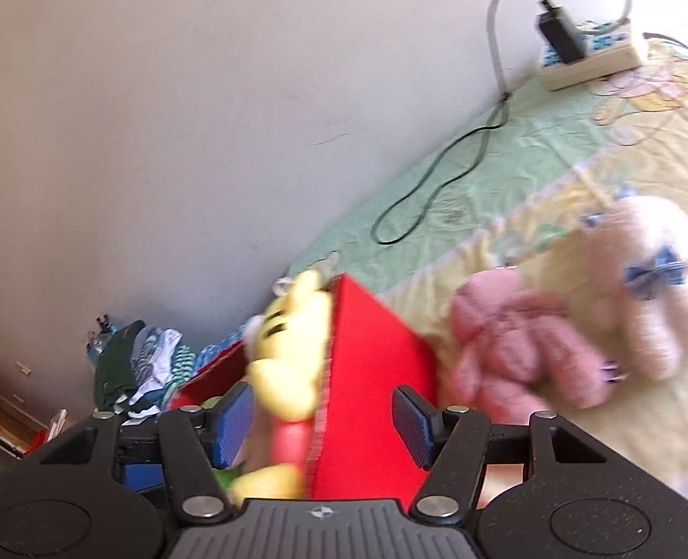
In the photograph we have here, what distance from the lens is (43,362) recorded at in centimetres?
128.2

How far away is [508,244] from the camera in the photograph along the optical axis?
0.374 meters

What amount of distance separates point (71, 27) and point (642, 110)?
33.27 inches

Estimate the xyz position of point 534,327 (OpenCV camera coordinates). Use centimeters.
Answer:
(13.1, 3.2, 25.0)

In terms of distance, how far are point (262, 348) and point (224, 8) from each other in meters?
0.519

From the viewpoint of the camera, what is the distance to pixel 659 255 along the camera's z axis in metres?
0.187

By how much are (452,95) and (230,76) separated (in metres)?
0.350

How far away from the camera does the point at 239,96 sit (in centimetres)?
58.5

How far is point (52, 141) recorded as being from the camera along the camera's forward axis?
2.081 ft

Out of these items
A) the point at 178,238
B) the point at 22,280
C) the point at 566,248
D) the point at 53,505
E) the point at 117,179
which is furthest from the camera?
the point at 22,280

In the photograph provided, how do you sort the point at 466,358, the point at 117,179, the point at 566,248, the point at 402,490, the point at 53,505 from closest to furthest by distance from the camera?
the point at 53,505, the point at 402,490, the point at 466,358, the point at 566,248, the point at 117,179

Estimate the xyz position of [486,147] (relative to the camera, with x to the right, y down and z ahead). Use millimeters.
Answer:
(197, -182, 506)

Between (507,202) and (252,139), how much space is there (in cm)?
43.1

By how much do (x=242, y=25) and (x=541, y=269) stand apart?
1.724 feet

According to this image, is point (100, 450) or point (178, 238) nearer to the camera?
point (100, 450)

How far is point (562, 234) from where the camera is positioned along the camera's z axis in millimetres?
323

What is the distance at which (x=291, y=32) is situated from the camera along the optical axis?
509 millimetres

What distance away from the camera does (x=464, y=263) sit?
411 mm

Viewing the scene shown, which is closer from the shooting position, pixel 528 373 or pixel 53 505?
pixel 53 505

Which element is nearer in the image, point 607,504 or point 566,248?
point 607,504

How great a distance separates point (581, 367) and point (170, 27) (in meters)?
0.678

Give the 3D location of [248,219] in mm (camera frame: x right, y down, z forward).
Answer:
(-185, -118, 754)

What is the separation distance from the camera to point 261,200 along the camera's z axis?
721 mm
